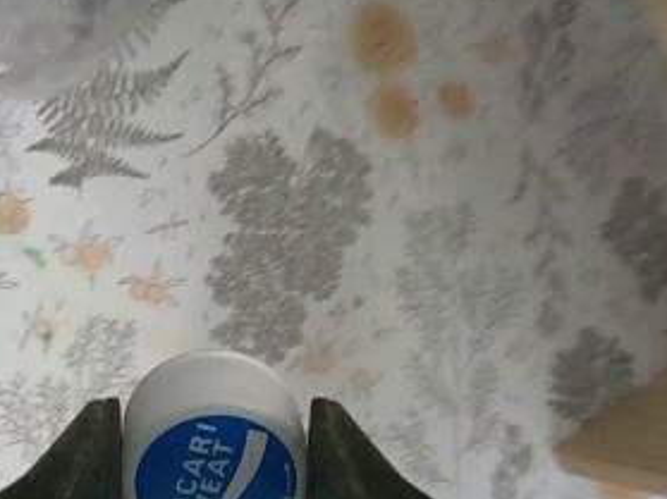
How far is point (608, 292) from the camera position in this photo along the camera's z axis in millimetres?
568

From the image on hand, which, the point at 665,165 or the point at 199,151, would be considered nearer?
the point at 199,151

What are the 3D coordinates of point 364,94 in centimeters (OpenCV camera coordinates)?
(1.5, -8.3, 51.8)

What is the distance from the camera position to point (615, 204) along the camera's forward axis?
57.4 cm

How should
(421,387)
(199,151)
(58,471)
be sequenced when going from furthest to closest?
(421,387)
(199,151)
(58,471)

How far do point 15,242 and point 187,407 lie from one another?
1.094 ft

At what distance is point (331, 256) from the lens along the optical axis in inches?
19.80

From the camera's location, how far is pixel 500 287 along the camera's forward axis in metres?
0.540

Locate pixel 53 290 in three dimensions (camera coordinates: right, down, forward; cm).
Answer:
(-13.6, 2.0, 44.7)

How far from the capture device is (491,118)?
0.546 m

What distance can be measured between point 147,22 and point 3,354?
0.181 m

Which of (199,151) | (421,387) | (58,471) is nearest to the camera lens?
(58,471)

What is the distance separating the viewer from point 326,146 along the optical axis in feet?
1.662

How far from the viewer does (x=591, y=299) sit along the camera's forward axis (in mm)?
562

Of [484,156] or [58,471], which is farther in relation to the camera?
[484,156]

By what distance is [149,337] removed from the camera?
1.517 ft

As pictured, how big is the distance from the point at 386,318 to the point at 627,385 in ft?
0.525

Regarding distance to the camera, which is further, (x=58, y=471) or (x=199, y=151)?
(x=199, y=151)

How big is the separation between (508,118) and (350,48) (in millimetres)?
101

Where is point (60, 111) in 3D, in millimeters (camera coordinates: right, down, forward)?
(-134, -68, 454)

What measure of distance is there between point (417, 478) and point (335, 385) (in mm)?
70

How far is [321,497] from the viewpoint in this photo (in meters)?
0.130

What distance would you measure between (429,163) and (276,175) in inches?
3.52
